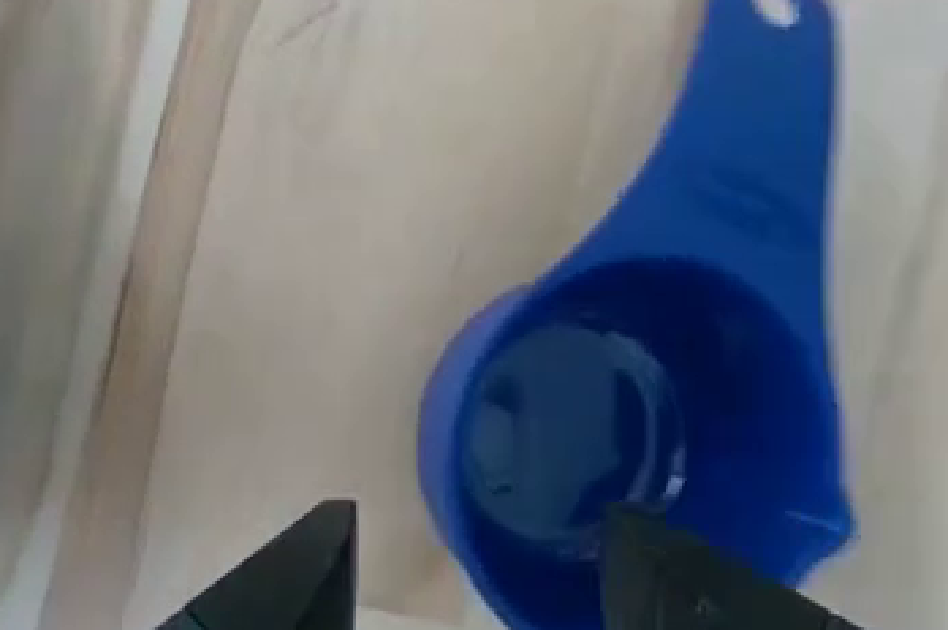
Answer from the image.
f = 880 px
- whats the distance gripper tips -> the dark blue cup at (631, 386)
Give it in inches. Number only.
= 3.5
